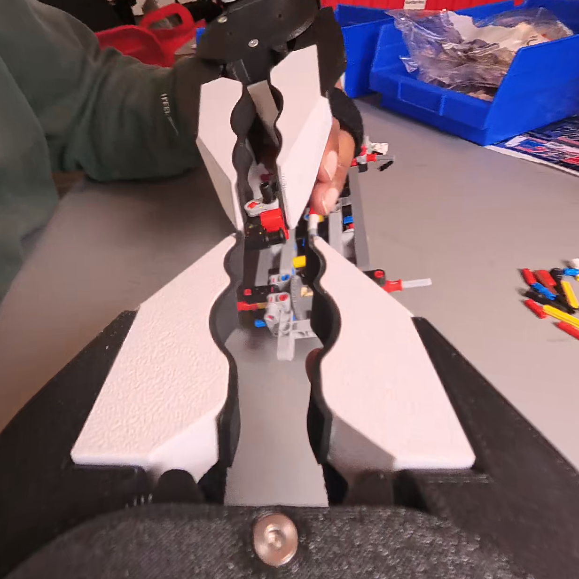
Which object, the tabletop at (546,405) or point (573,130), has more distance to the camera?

Point (573,130)

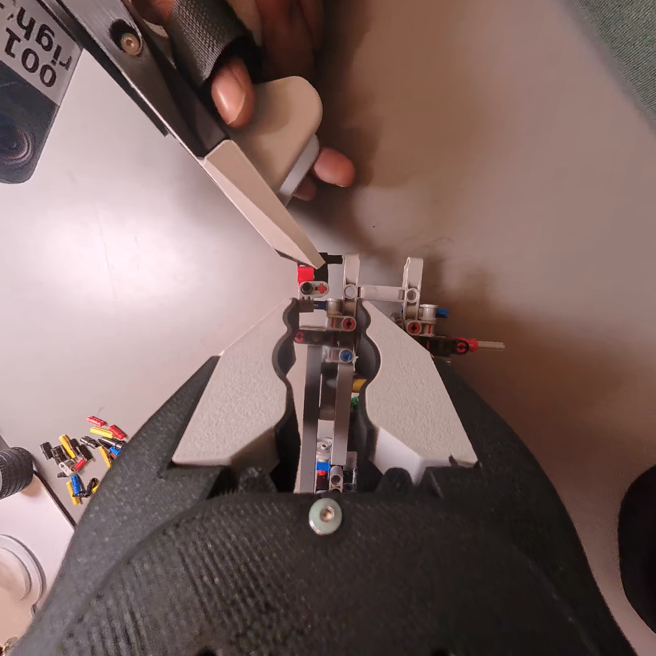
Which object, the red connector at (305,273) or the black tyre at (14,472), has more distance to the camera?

The black tyre

